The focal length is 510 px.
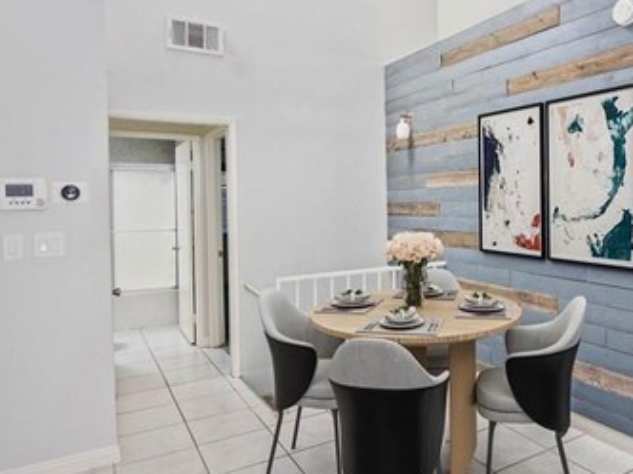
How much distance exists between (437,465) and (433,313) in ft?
2.78

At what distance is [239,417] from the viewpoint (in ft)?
12.4

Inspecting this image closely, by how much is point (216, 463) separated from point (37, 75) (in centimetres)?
234

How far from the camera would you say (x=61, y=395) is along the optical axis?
3.23 meters

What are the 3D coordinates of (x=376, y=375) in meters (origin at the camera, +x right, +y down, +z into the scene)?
(0.24, 0.52, 1.96)

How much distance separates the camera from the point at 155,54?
436 cm

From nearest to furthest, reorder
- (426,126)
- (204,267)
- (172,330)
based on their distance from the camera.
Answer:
(426,126) < (204,267) < (172,330)

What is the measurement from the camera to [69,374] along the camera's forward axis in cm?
323

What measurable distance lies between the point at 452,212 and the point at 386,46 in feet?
6.65

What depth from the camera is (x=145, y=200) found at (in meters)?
6.53

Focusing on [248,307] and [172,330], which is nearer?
[248,307]

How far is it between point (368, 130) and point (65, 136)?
110 inches

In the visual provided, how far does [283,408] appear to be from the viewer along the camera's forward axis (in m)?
2.71

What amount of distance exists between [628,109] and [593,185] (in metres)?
0.50

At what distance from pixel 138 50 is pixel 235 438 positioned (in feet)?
9.86

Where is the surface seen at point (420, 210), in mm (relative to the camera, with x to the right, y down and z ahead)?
(1000, -257, 4686)

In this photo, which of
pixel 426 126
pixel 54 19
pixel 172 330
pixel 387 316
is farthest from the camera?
pixel 172 330

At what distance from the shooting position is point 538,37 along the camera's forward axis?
3124 mm

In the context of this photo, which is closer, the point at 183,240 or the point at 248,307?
the point at 248,307

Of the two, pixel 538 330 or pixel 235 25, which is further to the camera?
pixel 235 25

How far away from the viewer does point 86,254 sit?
321 cm

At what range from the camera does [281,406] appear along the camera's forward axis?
8.90 ft

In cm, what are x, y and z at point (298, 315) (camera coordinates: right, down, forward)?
(-8, 46, 321)
